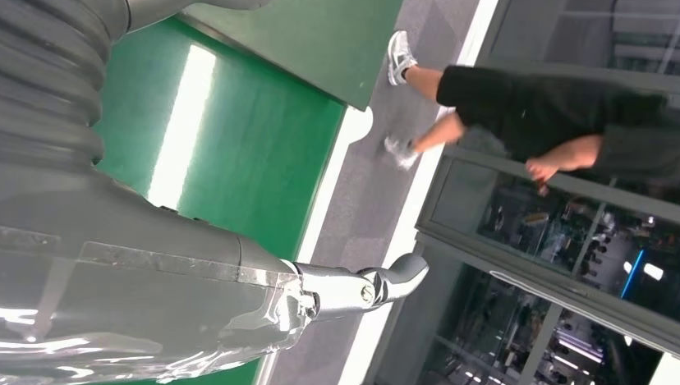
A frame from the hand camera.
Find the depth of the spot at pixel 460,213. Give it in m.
3.30
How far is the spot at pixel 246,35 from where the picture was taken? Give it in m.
0.47
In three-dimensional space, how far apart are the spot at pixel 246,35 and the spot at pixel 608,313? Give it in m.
2.94
